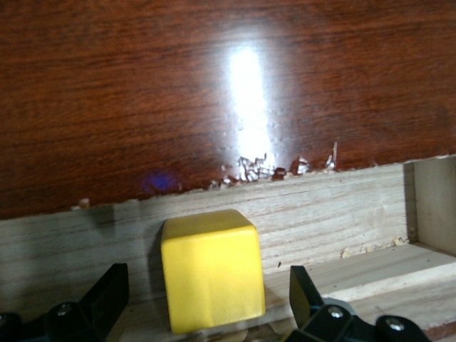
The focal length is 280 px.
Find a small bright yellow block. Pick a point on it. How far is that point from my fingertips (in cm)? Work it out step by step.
Where the fingertips would meet: pixel (211, 272), depth ≈ 16.4 cm
Small bright yellow block: pixel (211, 256), depth ≈ 14.1 cm
Forward = object depth - fingertip depth = 14.1 - 16.4 = -2.3 cm
Right of the fingertips ≈ 0.1 cm
Down from the fingertips ≈ -1.6 cm
Total distance = √(forward² + right² + down²) = √((-2.3)² + 0.1² + (-1.6)²) = 2.8 cm
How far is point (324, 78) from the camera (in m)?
0.11
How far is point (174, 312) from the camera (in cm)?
13.9
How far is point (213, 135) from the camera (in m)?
0.10
